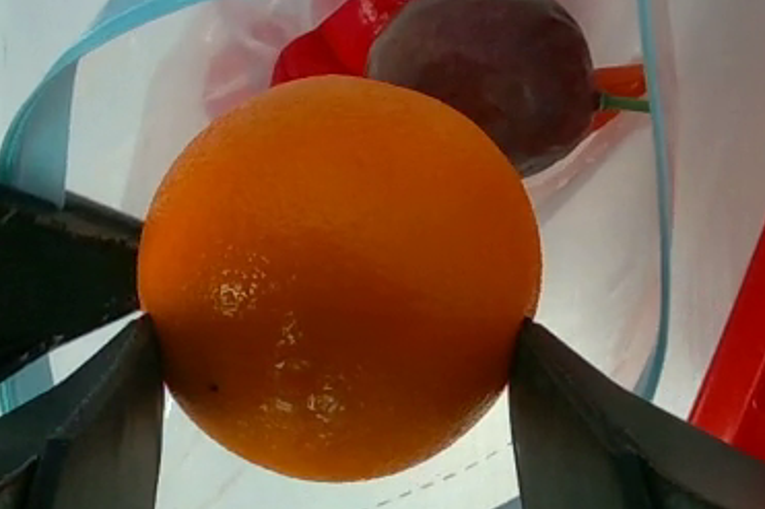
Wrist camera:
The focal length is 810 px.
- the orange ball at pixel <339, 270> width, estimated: 7 cm
